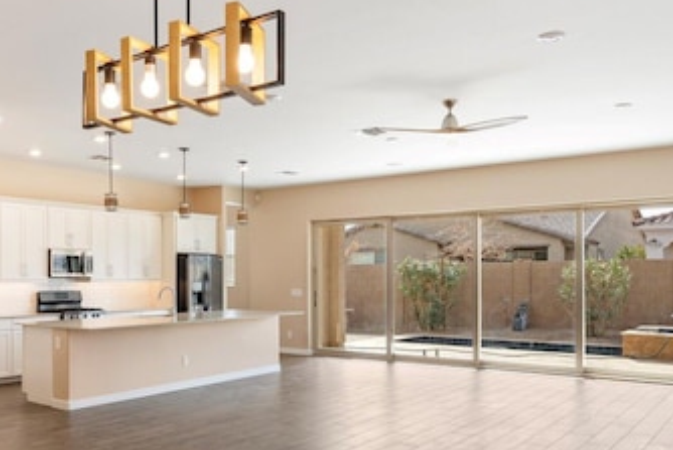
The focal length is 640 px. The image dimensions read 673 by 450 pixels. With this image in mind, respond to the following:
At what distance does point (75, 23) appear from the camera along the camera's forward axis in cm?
407

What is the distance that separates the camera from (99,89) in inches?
112

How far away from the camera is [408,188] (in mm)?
10537

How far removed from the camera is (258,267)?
466 inches

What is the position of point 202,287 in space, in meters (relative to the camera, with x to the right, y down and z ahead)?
(-2.29, 1.07, 10.71)

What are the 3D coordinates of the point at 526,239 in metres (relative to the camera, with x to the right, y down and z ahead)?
(2.72, 0.23, 9.93)

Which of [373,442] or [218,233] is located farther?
[218,233]

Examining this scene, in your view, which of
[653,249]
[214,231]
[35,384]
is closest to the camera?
[35,384]

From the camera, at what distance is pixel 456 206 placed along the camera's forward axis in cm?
1013

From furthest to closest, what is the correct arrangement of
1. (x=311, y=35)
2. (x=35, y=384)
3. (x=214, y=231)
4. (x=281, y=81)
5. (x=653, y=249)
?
(x=214, y=231) → (x=653, y=249) → (x=35, y=384) → (x=311, y=35) → (x=281, y=81)

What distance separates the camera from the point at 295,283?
11.4m

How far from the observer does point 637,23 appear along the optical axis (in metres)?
4.56

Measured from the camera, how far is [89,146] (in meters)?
7.67

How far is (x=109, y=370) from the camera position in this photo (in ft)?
21.5

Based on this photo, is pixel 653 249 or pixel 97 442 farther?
pixel 653 249

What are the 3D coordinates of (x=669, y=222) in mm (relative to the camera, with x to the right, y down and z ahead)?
(4389, 8, 9412)

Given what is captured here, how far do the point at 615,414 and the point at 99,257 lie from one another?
22.5 ft

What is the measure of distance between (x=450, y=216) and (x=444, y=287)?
1.12 meters

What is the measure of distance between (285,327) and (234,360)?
10.6ft

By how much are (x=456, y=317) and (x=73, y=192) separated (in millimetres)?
6187

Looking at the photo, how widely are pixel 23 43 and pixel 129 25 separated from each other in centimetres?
87

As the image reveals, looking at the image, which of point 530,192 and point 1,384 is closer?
point 1,384

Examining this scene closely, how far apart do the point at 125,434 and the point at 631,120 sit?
19.4 feet
